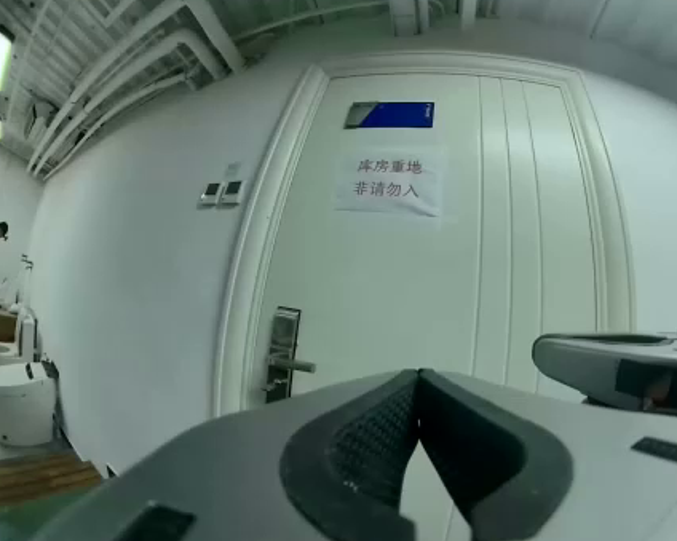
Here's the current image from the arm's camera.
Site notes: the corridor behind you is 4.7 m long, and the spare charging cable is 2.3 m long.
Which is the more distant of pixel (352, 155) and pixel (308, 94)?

Pixel (308, 94).

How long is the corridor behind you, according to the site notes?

The corridor behind you is 4.7 m long.

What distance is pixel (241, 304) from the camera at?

690 millimetres.

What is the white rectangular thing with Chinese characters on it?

A paper sign.

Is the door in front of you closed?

Yes, it's closed.

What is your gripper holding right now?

Nothing.

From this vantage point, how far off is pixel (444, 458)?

81 millimetres.

